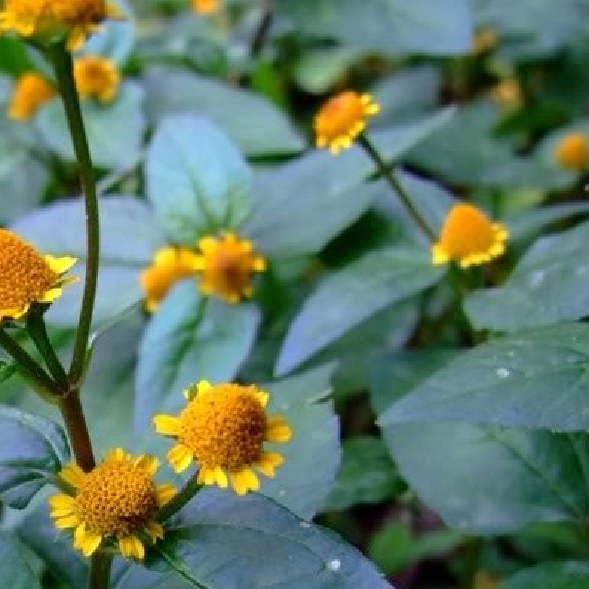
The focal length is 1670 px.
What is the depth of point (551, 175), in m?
0.285
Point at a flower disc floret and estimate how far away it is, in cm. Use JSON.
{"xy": [54, 8], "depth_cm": 17.7}
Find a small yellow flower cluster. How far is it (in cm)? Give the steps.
Pixel: (205, 267)
Edges: (140, 279), (264, 260)
Size in the image = sqrt((264 - 140)^2 + (279 - 260)^2) = 125 px
Physical size: about 1.7 cm
Distance = focal length * physical size / size in the image = 1670 * 1.7 / 125 = 22.7 cm
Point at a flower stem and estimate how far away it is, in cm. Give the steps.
Pixel: (89, 206)
Edges: (63, 43), (83, 376)
Size in the image = sqrt((83 - 63)^2 + (376 - 43)^2) = 334 px
Physical size: about 3.4 cm
Distance = focal length * physical size / size in the image = 1670 * 3.4 / 334 = 17.0 cm
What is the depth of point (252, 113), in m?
0.276
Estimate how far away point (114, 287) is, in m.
0.232
